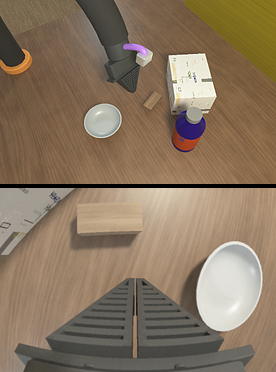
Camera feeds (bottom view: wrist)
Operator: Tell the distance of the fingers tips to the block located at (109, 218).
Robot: 5.7 centimetres.
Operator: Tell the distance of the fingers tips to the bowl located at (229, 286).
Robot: 11.8 centimetres.
